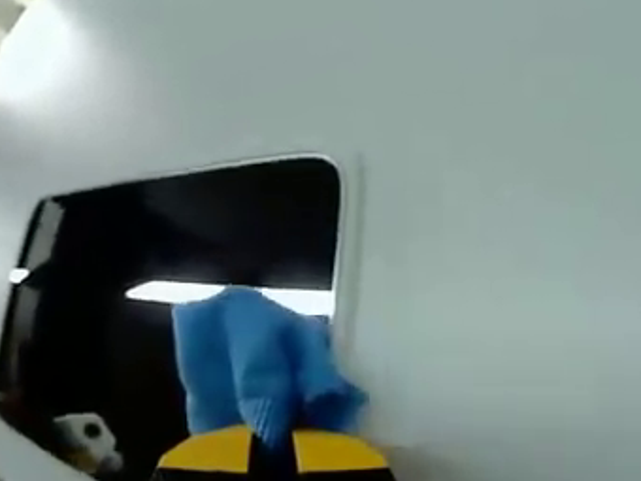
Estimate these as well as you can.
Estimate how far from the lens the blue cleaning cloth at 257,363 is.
4.2 in
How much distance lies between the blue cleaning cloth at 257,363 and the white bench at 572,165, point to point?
5.2 in
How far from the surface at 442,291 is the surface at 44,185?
11.1 in
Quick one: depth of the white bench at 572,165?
5.1 in
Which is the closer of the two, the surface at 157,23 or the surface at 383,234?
The surface at 383,234
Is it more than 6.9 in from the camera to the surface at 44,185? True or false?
True
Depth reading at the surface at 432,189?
5.7 in
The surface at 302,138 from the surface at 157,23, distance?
8.0 in
